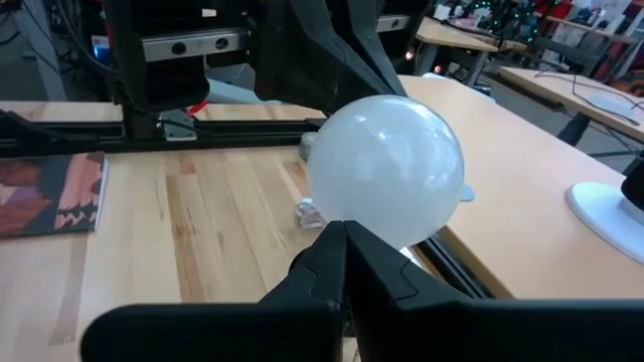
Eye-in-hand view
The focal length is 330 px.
Q1. I'd like the distance from the camera to the globe @ (385,166). (in millimetres)
A1. 124

Q2. From this vantage point, how far off is pixel (596,30), in millimetres?
A2. 3461

Q3. I need to know: is pixel (27,64) nearer the camera than pixel (53,231) is? Return a boolean.
A3. false

Q4. what is distance between pixel (596,30) and the globe @ (385,166)
(in millimetres)
A4. 4689

